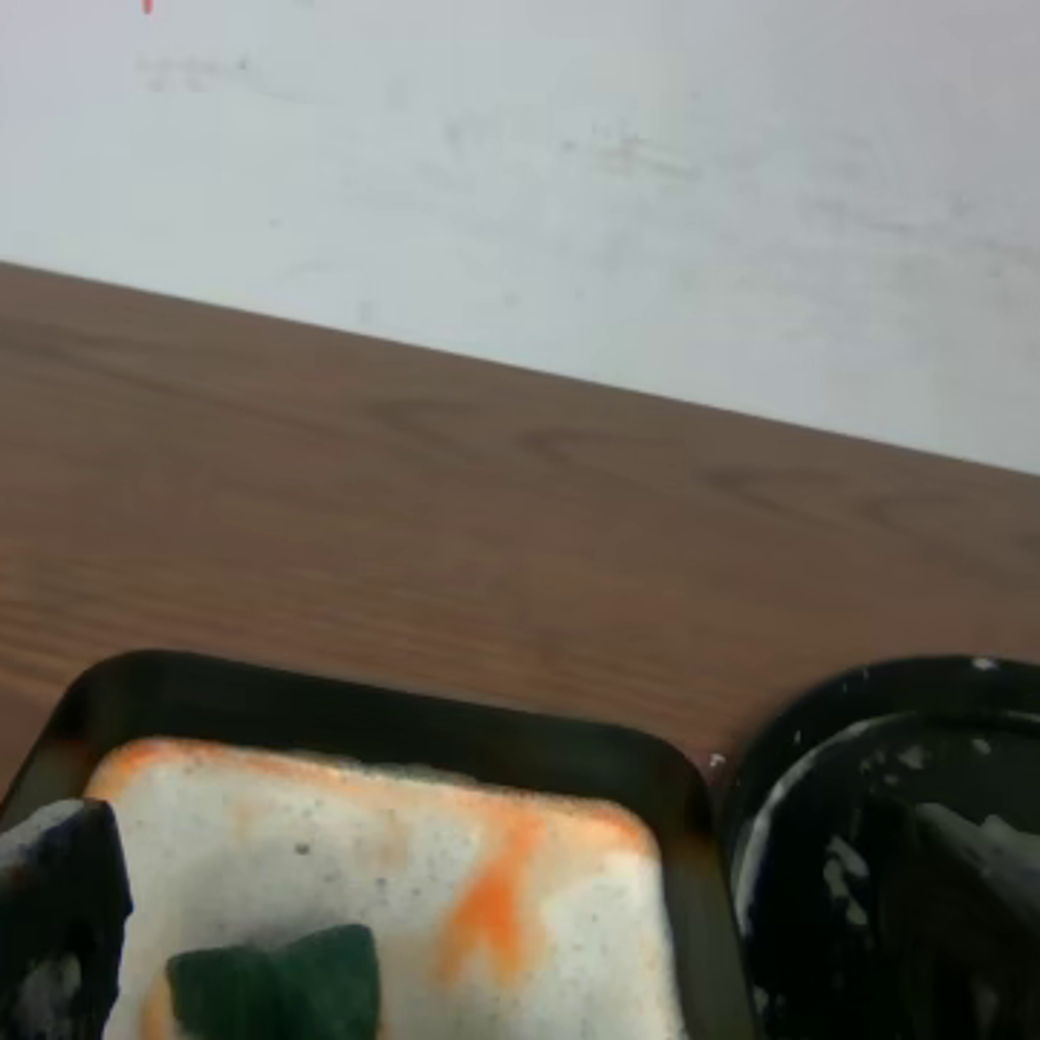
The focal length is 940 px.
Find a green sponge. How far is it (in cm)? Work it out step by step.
Location: (299, 992)
Edge pixels: (169, 982), (377, 982)
Span in the image = 377 - 169 = 208 px
Actual span ≈ 4.7 cm
Depth = focal length × actual span / span in the image = 940 × 4.7 / 208 = 21.2 cm
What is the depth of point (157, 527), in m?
0.395
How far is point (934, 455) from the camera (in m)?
0.639
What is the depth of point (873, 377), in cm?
60.6
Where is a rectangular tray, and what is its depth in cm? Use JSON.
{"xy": [157, 691], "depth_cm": 29.1}
